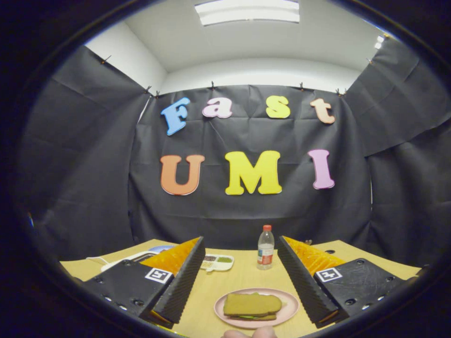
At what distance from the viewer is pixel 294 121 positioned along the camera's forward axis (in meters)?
0.995

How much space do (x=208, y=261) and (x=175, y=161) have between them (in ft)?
2.417

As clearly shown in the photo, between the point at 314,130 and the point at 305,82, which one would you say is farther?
the point at 305,82

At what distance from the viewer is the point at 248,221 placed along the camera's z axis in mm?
860

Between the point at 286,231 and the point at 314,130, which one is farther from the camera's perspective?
the point at 314,130

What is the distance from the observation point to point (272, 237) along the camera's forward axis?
0.492m

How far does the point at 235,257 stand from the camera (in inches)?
24.31

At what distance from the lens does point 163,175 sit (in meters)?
0.987

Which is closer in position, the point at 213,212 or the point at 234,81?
the point at 213,212

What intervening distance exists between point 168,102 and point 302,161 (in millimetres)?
1223

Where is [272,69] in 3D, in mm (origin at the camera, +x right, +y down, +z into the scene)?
(452, -1234, 1198)

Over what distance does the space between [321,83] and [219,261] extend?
1.798 meters

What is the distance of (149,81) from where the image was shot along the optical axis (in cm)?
130.0

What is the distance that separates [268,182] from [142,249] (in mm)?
900

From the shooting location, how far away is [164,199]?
938 mm

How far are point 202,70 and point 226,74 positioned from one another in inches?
14.43

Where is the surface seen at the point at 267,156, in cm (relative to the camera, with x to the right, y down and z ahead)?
(27.2, -9.1, 95.9)

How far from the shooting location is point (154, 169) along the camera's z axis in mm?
997

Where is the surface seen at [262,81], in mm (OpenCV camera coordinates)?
(303, -940, 1150)

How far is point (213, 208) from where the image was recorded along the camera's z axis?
907mm

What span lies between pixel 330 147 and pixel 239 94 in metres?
0.859
